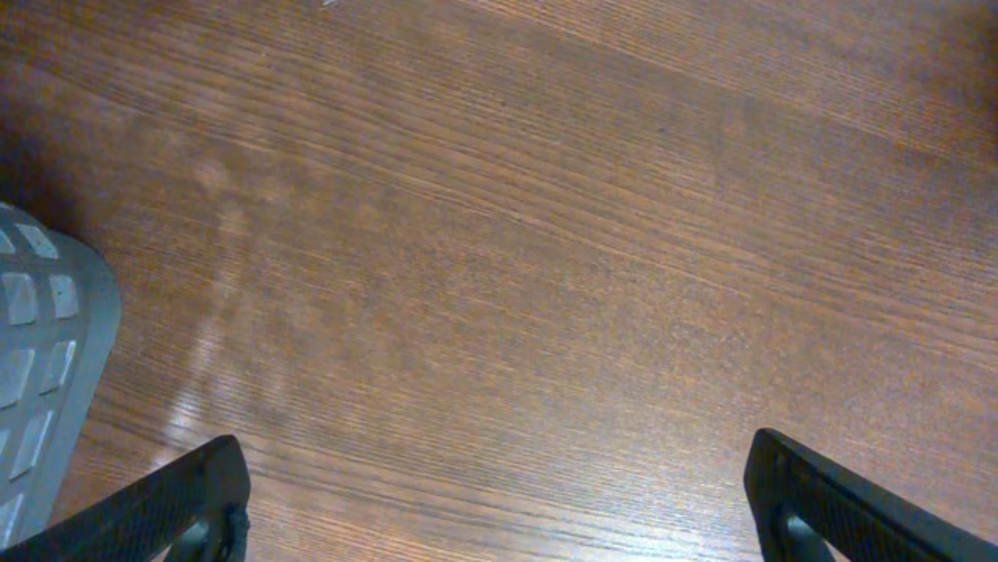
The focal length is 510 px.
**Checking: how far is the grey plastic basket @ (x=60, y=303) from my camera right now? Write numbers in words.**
twenty centimetres

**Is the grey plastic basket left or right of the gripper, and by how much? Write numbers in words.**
eighteen centimetres left

